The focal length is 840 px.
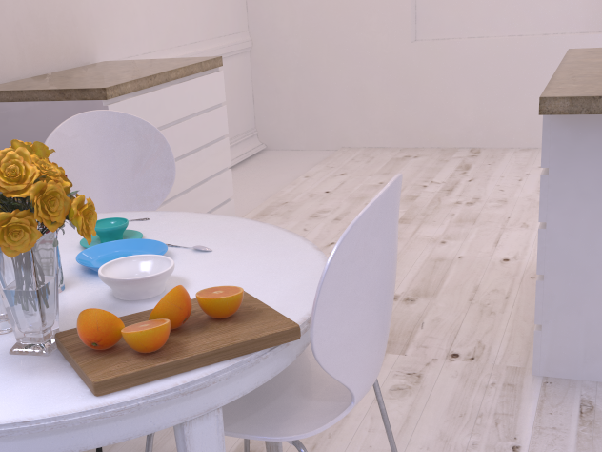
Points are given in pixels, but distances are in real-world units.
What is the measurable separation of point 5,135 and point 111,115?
0.97 meters

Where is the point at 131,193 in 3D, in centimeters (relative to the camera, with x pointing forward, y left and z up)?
(262, 53, 10)

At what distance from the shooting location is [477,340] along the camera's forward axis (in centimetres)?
281

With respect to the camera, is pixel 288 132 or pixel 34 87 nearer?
pixel 34 87

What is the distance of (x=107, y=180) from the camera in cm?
258

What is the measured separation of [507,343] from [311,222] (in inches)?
65.5

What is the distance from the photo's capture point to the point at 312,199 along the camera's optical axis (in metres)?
4.71

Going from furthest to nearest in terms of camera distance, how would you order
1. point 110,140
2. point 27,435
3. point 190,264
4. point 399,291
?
point 399,291
point 110,140
point 190,264
point 27,435

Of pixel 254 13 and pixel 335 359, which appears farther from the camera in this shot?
pixel 254 13

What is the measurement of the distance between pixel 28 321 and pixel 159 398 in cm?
29

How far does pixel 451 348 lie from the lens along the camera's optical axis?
2.77 meters

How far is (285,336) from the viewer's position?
4.40 ft

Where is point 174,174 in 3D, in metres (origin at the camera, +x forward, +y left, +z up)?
(2.64, 0.40, 0.16)

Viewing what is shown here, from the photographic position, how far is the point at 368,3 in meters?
5.72

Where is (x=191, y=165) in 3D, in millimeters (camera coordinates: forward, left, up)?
(3787, 490, 271)

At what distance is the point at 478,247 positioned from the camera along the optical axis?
3746mm

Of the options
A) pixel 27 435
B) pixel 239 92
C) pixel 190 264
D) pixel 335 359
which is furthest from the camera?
pixel 239 92

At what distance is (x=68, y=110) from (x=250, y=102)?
303cm

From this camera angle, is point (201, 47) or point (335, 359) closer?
point (335, 359)

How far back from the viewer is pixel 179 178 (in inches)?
145

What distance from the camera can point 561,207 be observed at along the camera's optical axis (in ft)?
7.85

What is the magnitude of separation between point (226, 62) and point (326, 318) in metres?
4.56

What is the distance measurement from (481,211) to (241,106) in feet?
7.49
